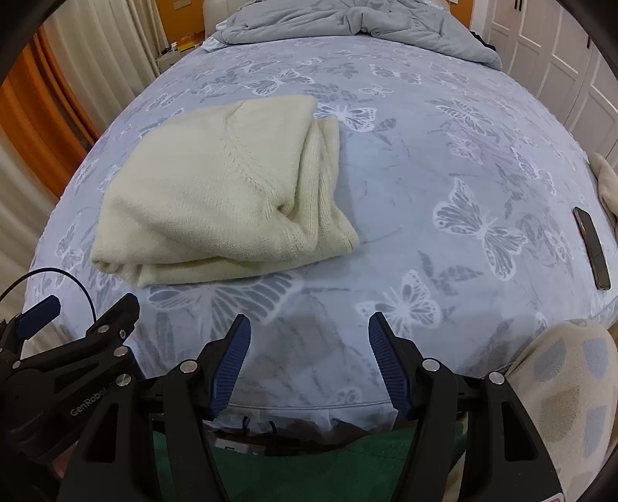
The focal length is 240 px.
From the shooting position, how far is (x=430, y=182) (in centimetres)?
24.9

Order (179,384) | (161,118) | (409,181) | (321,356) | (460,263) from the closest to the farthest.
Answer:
(179,384) → (321,356) → (460,263) → (409,181) → (161,118)

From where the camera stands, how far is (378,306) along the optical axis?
7.50 inches

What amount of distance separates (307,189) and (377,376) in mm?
159

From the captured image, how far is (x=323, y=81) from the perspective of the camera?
1.299 feet

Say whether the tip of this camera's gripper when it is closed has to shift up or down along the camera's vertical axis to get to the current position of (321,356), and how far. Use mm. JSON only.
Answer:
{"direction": "down", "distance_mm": 39}

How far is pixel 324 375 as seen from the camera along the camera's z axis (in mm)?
171

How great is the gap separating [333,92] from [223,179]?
1.058 ft

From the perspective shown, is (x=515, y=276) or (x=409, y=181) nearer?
(x=515, y=276)

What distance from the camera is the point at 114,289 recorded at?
210 mm

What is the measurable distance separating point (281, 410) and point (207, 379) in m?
0.125

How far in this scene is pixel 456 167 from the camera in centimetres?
26.0

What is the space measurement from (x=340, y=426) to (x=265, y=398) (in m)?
0.067

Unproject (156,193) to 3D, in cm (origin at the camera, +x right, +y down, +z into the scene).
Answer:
(-12.6, -5.4, 16.1)

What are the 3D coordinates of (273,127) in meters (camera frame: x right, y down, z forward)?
(-0.038, -0.134, 0.214)

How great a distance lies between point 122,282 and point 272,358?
0.198 m

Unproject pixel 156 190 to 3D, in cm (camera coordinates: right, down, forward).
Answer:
(-12.7, -5.7, 16.3)

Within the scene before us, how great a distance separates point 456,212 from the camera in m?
0.228

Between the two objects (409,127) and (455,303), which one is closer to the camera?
(455,303)

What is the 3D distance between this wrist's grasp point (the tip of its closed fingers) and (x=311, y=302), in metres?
0.067

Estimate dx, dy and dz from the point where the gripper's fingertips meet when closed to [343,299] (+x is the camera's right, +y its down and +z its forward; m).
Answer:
(0.027, -0.003, 0.066)

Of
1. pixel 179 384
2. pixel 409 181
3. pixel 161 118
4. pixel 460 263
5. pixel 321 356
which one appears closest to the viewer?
pixel 179 384

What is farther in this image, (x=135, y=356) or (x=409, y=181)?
(x=409, y=181)

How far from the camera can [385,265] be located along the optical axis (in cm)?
20.6

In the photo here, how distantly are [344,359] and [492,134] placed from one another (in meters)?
0.463

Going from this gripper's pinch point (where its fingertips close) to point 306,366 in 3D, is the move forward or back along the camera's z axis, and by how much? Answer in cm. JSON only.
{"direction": "forward", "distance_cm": 4.5}

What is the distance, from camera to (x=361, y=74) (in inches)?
16.33
